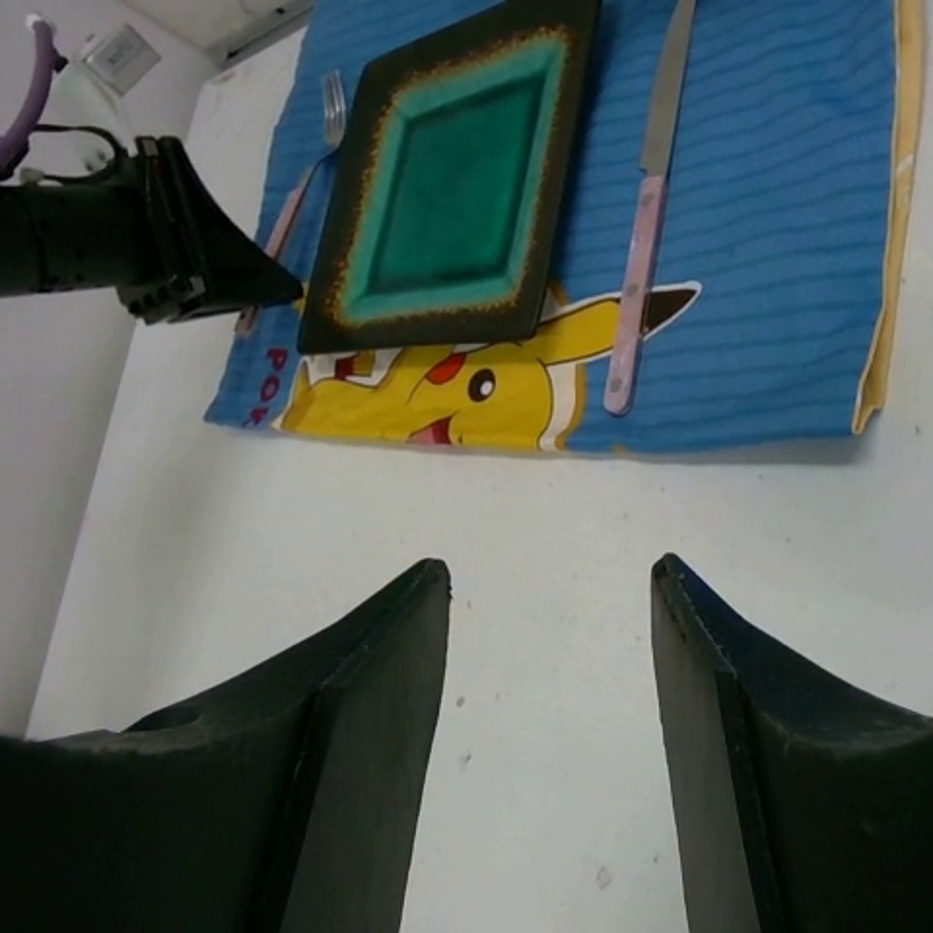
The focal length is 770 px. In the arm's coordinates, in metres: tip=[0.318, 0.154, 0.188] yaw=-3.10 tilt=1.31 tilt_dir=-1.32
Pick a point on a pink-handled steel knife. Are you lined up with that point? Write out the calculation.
Pink-handled steel knife: at (669, 86)
Spot straight below the gripper: (845, 656)
Gap right in the image ≈ -0.040 m
Gap up in the image ≈ 0.270 m
Image right, in the arm's axes = (cos(yaw), sin(yaw)) = (cos(-3.10), sin(-3.10)) = (-0.999, -0.042)
Image up, in the arm's axes = (-sin(yaw), cos(yaw)) = (0.042, -0.999)
Move = gap right * image right + gap up * image up = -0.040 * (-0.999, -0.042) + 0.270 * (0.042, -0.999) = (0.051, -0.268) m
New position = tip + move = (0.318, 0.154) + (0.051, -0.268) = (0.369, -0.114) m
Distance to move = sqrt(0.051^2 + (-0.268)^2) = 0.273 m
Lined up (within 0.02 m)? 0.273 >= 0.02, so no
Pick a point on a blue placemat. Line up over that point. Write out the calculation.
Blue placemat: at (780, 175)
Spot straight below the gripper: (845, 656)
Gap right in the image ≈ 0.006 m, after correcting for the viewing angle (in raw pixels, the point is left of the landing spot)
Gap up in the image ≈ 0.193 m
Image right, in the arm's axes = (cos(yaw), sin(yaw)) = (cos(-3.10), sin(-3.10)) = (-0.999, -0.042)
Image up, in the arm's axes = (-sin(yaw), cos(yaw)) = (0.042, -0.999)
Move = gap right * image right + gap up * image up = 0.006 * (-0.999, -0.042) + 0.193 * (0.042, -0.999) = (0.002, -0.193) m
New position = tip + move = (0.318, 0.154) + (0.002, -0.193) = (0.320, -0.039) m
Distance to move = sqrt(0.002^2 + (-0.193)^2) = 0.193 m
Lined up to begin with (within 0.02 m)? 0.193 >= 0.02, so no
